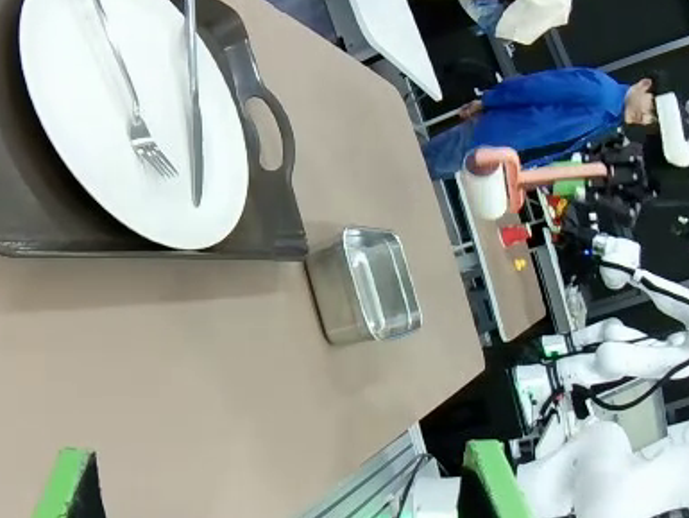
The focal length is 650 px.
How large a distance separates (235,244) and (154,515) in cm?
25.3

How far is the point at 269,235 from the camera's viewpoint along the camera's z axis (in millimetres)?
622

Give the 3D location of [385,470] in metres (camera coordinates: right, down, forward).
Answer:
(0.074, 0.352, 1.049)

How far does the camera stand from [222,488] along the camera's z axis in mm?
455

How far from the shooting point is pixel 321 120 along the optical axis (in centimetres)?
85.4

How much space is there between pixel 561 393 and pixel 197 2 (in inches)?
80.82

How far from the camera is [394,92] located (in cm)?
126.8

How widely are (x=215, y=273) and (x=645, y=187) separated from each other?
505 millimetres

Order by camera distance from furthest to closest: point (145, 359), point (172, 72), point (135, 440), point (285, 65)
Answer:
point (285, 65) > point (172, 72) > point (145, 359) > point (135, 440)

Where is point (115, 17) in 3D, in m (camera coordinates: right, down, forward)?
(-0.180, -0.197, 0.477)

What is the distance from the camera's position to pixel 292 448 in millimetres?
555

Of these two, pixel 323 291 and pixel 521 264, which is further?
pixel 521 264

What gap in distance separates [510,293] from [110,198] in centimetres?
214.1

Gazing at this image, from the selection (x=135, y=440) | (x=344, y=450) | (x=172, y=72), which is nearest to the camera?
(x=135, y=440)

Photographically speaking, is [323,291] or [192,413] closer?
[192,413]

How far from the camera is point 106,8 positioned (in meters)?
0.469

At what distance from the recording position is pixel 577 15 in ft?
14.885

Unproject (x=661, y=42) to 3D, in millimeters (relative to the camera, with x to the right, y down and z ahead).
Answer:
(2367, -1590, 4251)

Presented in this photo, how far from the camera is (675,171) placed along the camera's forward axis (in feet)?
2.227

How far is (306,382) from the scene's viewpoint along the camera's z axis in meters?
0.613

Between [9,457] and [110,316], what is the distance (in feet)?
0.416

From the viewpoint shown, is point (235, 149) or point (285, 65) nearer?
point (235, 149)

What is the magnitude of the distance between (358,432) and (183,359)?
0.275 m
